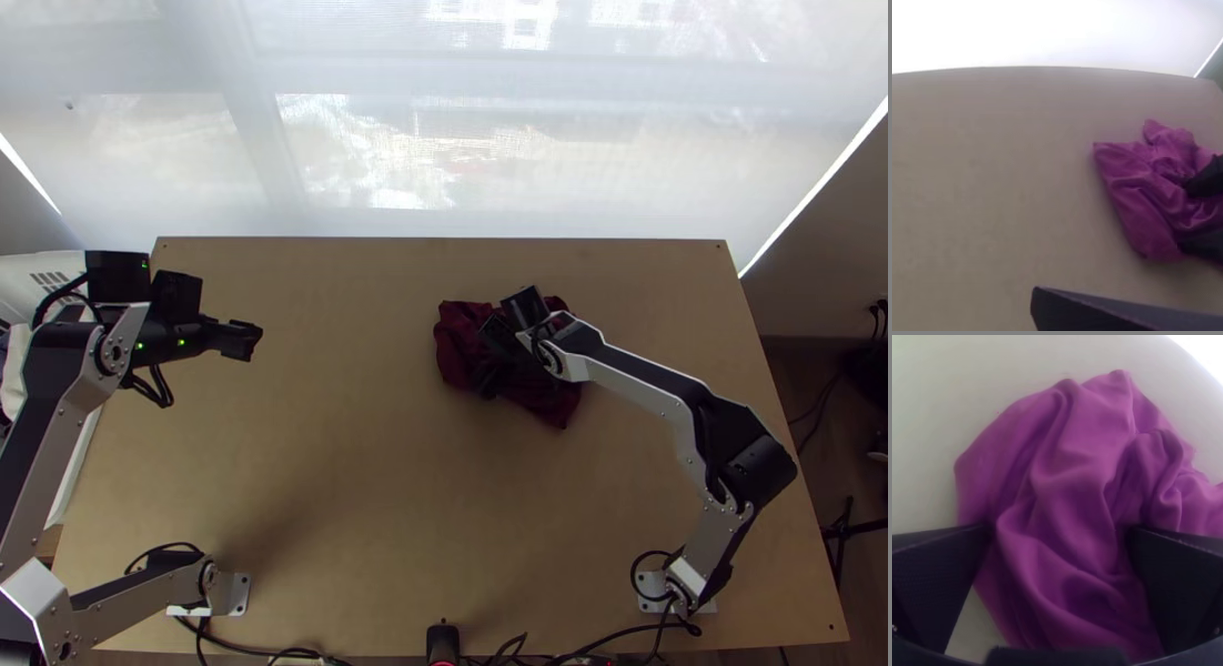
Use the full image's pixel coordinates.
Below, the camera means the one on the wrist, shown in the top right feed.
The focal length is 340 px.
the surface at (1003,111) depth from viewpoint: 46 centimetres
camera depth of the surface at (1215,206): 46 centimetres
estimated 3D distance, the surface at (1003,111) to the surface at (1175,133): 29 centimetres
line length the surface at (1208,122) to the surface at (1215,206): 32 centimetres
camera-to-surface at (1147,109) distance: 62 centimetres
